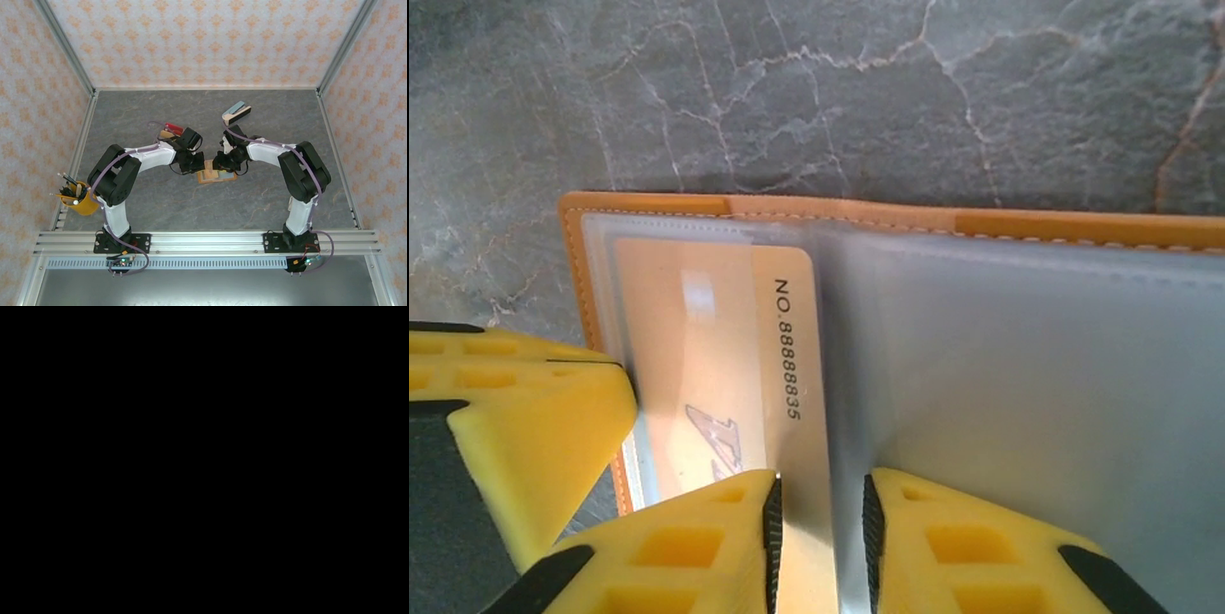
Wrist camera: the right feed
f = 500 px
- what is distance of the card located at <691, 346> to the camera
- The card located at <691, 346> sits about 105 millimetres away.
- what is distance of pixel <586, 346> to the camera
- Pixel <586, 346> sits about 134 millimetres away.
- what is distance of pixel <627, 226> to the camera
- Pixel <627, 226> sits about 107 millimetres away.
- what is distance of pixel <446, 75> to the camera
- Pixel <446, 75> sits about 136 millimetres away.
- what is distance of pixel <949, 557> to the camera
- Pixel <949, 557> sits about 70 millimetres away.
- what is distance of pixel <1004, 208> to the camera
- Pixel <1004, 208> sits about 69 millimetres away.
